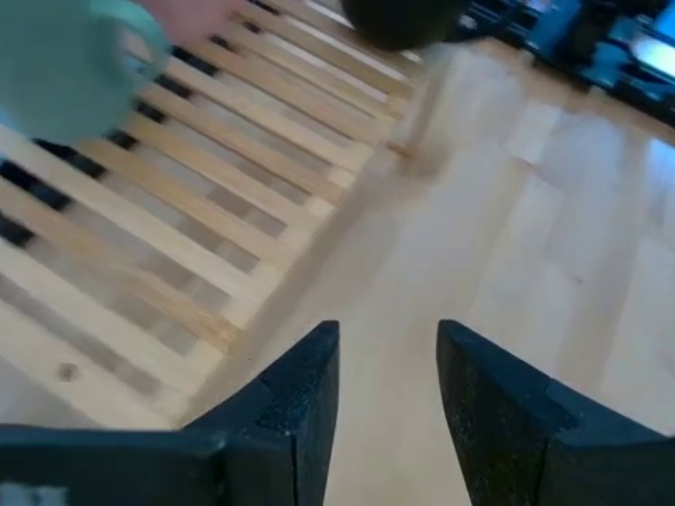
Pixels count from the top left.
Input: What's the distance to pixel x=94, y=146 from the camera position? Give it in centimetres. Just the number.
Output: 27.1
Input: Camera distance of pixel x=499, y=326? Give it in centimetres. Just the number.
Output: 44.3
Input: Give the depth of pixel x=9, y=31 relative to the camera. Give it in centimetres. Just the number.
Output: 19.6
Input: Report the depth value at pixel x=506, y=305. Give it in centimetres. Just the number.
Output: 45.5
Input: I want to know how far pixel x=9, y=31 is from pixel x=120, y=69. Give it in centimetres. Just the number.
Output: 5.8
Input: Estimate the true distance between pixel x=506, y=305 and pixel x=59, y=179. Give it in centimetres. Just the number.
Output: 39.4
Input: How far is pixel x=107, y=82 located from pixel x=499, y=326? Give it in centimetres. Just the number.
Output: 38.3
